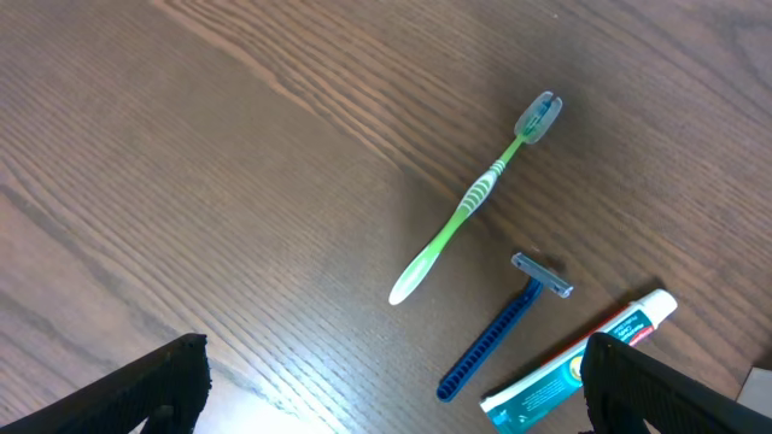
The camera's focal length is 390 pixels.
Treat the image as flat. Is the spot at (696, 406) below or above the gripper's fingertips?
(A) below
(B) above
(A) below
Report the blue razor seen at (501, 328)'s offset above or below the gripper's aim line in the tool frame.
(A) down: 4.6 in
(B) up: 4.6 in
(A) down: 4.6 in
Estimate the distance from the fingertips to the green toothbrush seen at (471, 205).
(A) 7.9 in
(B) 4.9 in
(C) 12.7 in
(A) 7.9 in
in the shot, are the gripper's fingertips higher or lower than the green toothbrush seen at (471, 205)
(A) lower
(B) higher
(A) lower
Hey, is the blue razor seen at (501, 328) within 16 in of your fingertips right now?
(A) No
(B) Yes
(B) Yes
